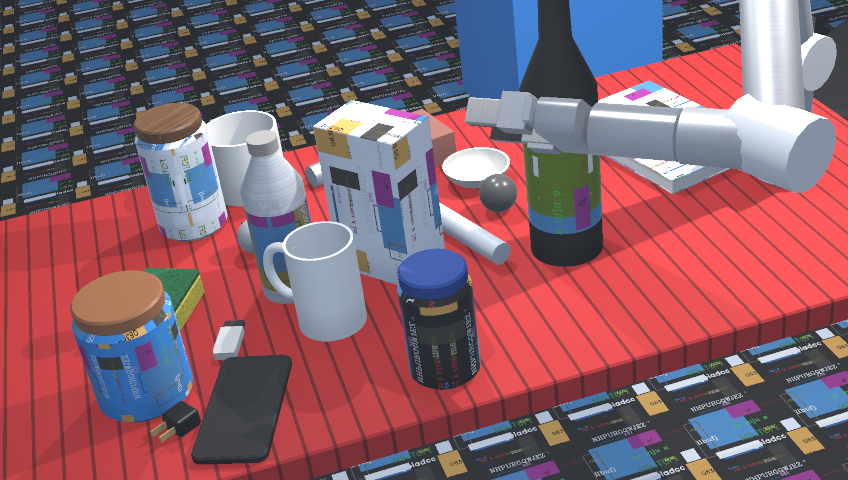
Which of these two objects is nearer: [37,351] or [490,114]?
[490,114]

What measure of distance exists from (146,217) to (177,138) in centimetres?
16.5

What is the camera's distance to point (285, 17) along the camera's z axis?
151.14 inches

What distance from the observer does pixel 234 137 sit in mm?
1427

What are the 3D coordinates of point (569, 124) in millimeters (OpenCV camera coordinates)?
(113, -90, 906)

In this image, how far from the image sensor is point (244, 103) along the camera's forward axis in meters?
3.32

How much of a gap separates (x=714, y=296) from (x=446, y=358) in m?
0.28

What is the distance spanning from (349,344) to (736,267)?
39.4 centimetres

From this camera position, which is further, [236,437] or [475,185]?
[475,185]

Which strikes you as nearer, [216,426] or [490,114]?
[490,114]

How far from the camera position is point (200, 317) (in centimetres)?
120.0

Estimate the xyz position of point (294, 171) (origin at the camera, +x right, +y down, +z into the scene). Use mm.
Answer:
(-128, -68, 1157)

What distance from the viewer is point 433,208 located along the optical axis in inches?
47.01

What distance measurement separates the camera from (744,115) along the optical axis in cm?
86.7

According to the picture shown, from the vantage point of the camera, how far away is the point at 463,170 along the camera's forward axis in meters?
1.38

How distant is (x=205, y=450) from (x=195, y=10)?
318.0 cm

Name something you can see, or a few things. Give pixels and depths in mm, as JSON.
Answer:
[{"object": "bottle", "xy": [272, 205], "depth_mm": 1139}, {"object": "plug", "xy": [229, 340], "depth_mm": 1145}]

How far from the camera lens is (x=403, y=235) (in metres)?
1.16
